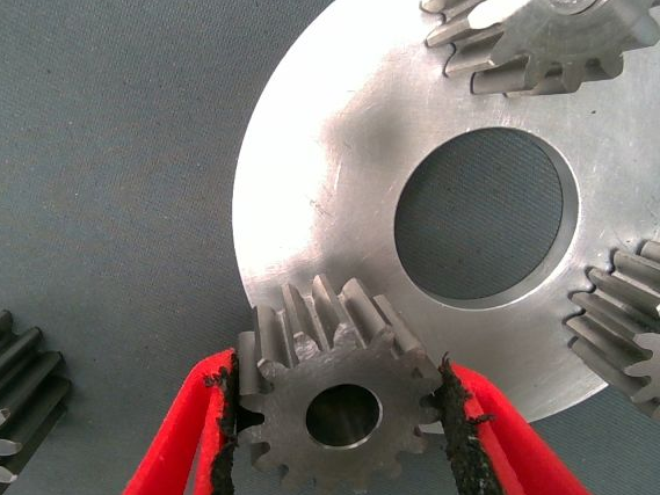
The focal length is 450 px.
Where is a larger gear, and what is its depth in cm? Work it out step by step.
Position in the image: (336, 373)
Endpoints: (240, 388), (439, 382)
Size in the image = √((439 - 240)² + (388 - 382)²) = 199 px
Actual size ≈ 3.8 cm
Depth = focal length · actual size / size in the image = 450 · 3.8 / 199 = 8.6 cm
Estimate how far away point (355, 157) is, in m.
0.12
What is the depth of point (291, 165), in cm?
11.9
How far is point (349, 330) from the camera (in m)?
0.08
